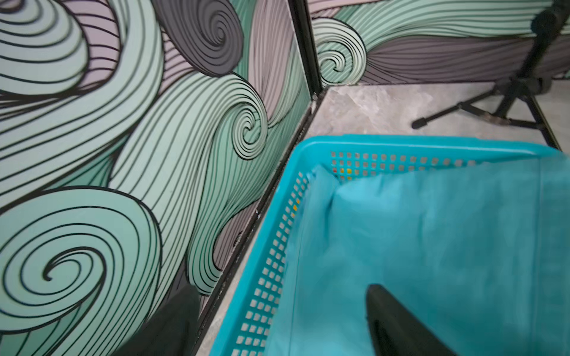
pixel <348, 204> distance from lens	27.8 cm
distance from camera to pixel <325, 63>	50.7 cm
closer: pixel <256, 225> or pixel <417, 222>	pixel <417, 222>
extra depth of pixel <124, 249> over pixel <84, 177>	4.2 cm
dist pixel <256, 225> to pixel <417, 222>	28.2 cm
